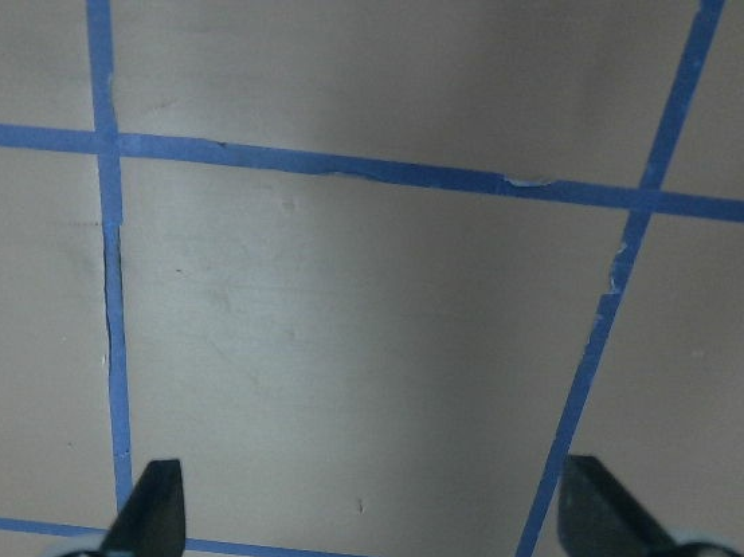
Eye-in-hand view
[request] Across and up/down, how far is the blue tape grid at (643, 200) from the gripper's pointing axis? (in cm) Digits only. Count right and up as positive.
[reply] 13, 7
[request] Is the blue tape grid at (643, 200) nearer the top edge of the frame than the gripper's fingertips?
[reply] yes
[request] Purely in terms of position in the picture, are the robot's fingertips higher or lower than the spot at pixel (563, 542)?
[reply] higher
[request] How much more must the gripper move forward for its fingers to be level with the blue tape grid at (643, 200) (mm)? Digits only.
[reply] 139
